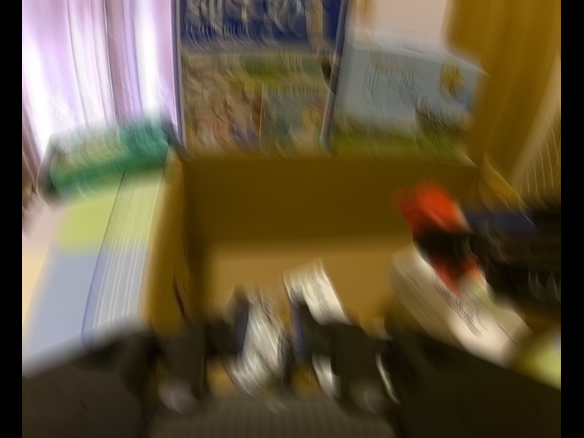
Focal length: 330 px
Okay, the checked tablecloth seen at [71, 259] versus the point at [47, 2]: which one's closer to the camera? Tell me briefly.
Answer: Looks like the checked tablecloth seen at [71, 259].
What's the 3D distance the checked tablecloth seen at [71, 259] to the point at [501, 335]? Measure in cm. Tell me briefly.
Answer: 44.2 centimetres or so.
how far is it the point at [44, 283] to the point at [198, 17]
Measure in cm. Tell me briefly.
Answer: About 36.1 centimetres, straight-line.
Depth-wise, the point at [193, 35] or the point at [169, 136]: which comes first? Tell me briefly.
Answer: That would be the point at [193, 35].
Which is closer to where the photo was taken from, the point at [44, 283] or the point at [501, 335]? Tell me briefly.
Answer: The point at [501, 335], it seems.
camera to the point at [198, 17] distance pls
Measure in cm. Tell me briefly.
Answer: The depth is 33.0 centimetres.
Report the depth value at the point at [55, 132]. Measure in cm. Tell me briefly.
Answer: It's roughly 114.4 centimetres from the lens.
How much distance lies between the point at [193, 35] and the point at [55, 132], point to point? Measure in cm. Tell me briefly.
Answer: Estimated: 123.7 centimetres.
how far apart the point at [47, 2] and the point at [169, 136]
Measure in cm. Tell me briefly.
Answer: About 111.0 centimetres apart.
